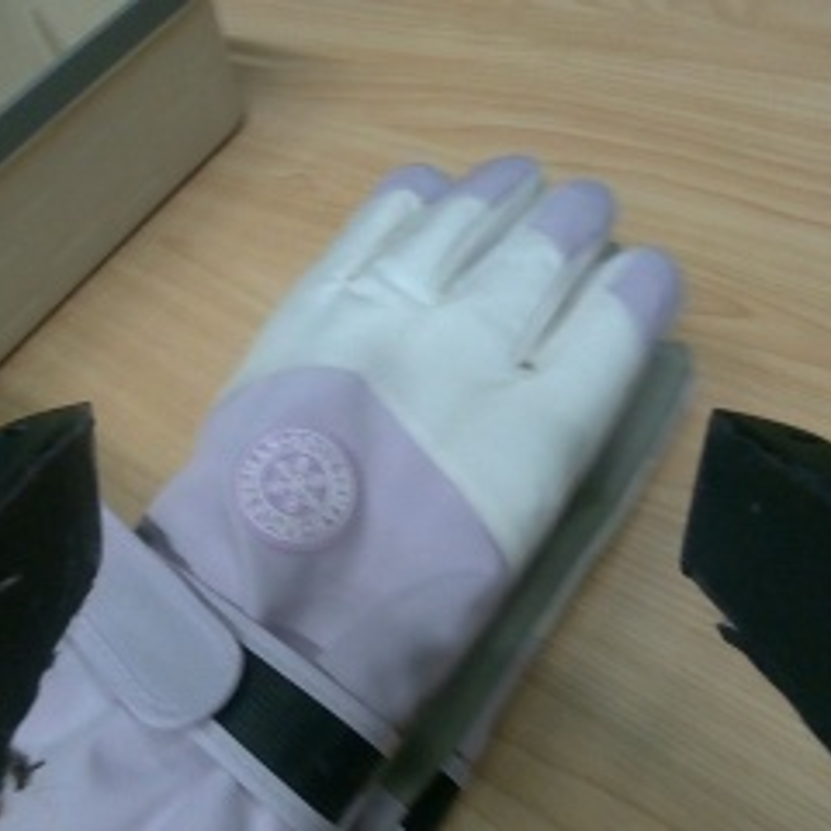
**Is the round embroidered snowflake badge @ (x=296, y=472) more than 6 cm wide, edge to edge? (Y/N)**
N.

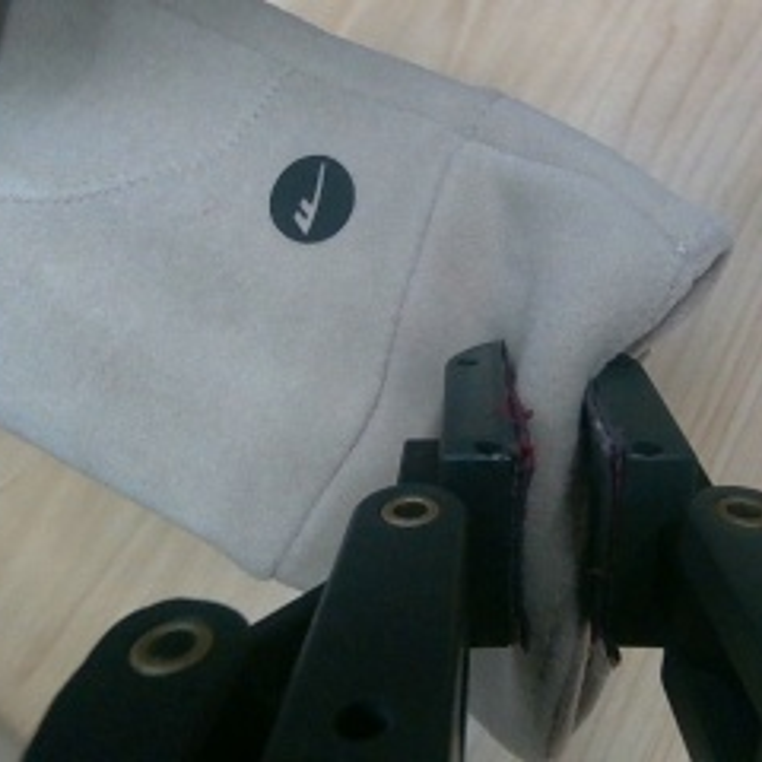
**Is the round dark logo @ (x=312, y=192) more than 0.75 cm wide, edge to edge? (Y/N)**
Y.

